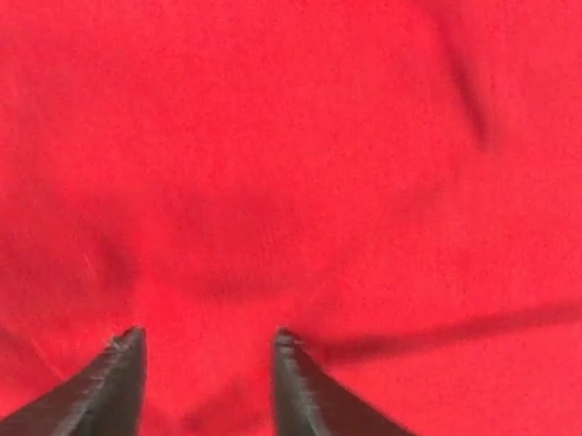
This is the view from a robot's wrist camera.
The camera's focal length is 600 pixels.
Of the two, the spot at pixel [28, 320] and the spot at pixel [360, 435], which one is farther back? The spot at pixel [28, 320] is more distant.
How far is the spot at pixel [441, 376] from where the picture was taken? Roughly 8.9 inches from the viewpoint.
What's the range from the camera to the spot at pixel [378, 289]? About 8.4 inches from the camera.
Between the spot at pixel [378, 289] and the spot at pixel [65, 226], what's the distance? Best guess: 4.4 inches.
